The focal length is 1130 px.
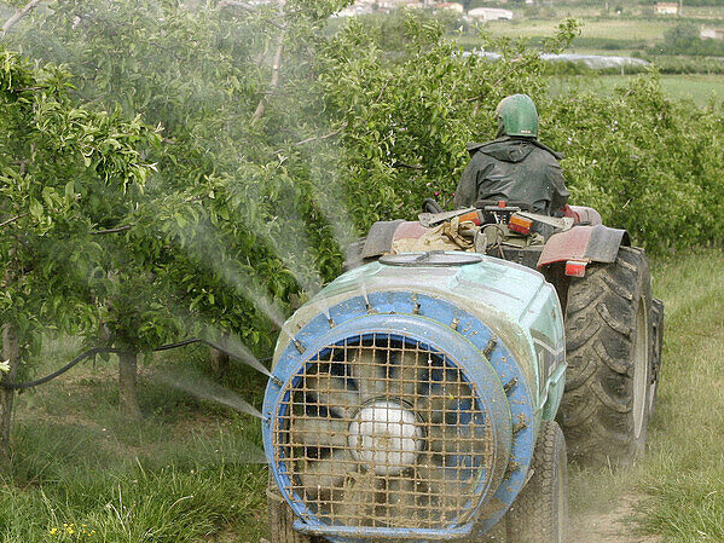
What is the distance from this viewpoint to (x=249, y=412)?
8.29m

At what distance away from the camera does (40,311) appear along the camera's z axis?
19.2ft

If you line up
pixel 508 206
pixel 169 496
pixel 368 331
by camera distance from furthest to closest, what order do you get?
pixel 508 206
pixel 169 496
pixel 368 331

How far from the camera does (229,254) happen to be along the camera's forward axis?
6.43 metres

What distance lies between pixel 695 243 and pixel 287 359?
15.2 meters

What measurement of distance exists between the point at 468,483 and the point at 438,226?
2113mm

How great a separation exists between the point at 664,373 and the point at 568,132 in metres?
3.61

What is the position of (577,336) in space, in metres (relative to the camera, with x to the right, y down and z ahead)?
(1.19, 0.36, 6.40)

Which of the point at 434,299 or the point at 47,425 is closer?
the point at 434,299

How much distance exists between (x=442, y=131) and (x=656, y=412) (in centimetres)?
254

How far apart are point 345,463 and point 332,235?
3088 mm

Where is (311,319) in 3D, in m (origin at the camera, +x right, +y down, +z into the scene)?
(-0.22, 0.21, 4.85)

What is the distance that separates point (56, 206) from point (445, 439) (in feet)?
6.89

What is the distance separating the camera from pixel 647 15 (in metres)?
72.9

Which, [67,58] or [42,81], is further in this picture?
[67,58]

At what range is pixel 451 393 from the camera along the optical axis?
4798mm

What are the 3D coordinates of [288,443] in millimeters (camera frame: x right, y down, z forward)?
(-316, 731, 4848)

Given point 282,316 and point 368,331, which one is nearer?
point 368,331

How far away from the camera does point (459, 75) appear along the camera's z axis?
9.63 metres

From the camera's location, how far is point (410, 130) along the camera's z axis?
334 inches

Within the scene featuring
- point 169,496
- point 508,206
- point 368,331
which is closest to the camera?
point 368,331

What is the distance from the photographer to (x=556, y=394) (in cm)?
576

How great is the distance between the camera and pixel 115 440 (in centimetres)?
764
